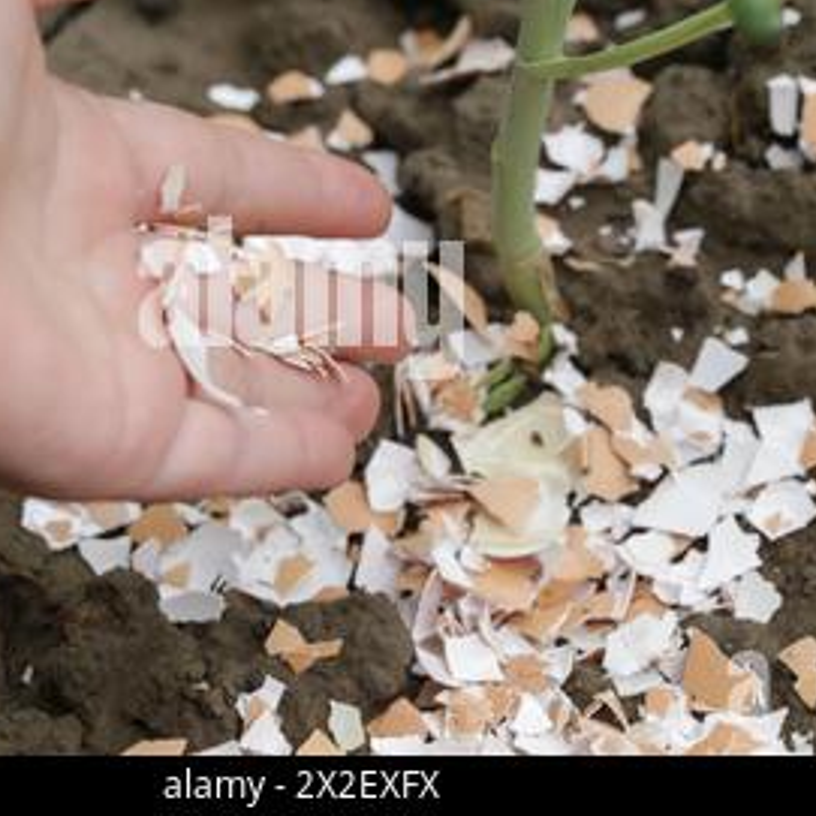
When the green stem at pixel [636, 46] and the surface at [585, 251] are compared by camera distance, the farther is the surface at [585, 251].
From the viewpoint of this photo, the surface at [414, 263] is 0.754 m away.
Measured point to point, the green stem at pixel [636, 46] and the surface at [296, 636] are 0.158 m apart.
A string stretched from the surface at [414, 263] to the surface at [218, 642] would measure 0.122 m.
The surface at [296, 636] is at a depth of 0.686 m.
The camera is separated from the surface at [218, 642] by 0.687 m.
